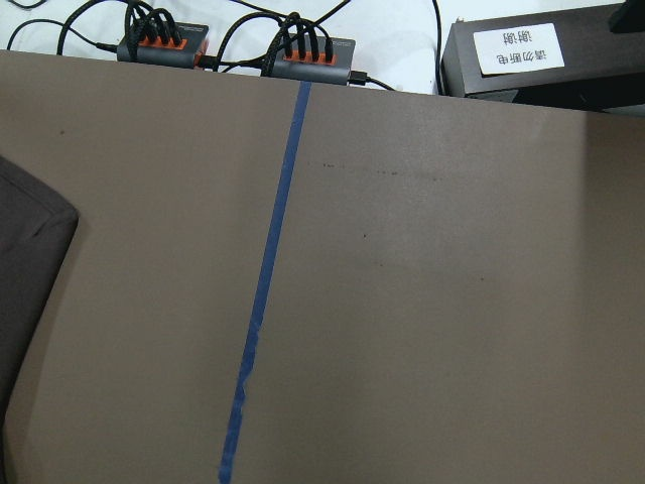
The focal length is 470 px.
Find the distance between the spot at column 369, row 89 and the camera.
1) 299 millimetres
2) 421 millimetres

2

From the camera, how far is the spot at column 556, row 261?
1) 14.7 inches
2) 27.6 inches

1

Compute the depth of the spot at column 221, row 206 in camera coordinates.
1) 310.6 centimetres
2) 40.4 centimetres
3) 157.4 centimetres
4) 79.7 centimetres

2

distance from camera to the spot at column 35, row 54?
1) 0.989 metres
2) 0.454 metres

2

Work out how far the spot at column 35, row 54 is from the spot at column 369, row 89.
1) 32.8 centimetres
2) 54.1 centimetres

1

